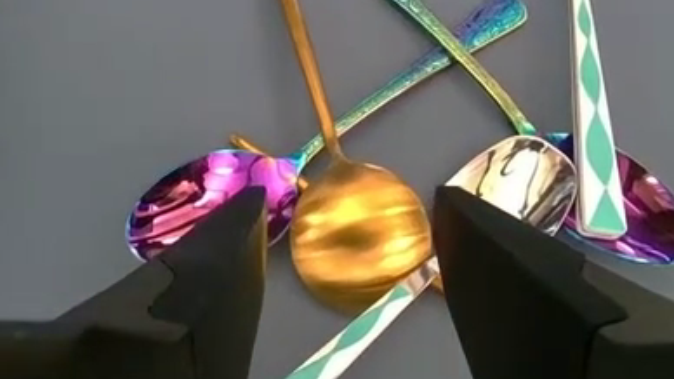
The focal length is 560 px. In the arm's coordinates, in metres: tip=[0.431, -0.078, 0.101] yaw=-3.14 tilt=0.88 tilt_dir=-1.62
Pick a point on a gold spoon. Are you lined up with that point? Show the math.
Gold spoon: at (356, 233)
Spot straight below the gripper: (309, 312)
Error right in the image ≈ 0.015 m
Error up in the image ≈ 0.023 m
Image right, in the arm's axes = (cos(yaw), sin(yaw)) = (cos(-3.14), sin(-3.14)) = (-1.000, -0.002)
Image up, in the arm's axes = (-sin(yaw), cos(yaw)) = (0.002, -1.000)
Move = error right · image right + error up · image up = 0.015 · (-1.000, -0.002) + 0.023 · (0.002, -1.000) = (-0.015, -0.023) m
Goal = tip + move = (0.431, -0.078) + (-0.015, -0.023) = (0.416, -0.101) m
Length of the move = √((-0.015)² + (-0.023)²) = 0.027 m
Lined up (within 0.02 m)? 0.027 ≥ 0.02, so no
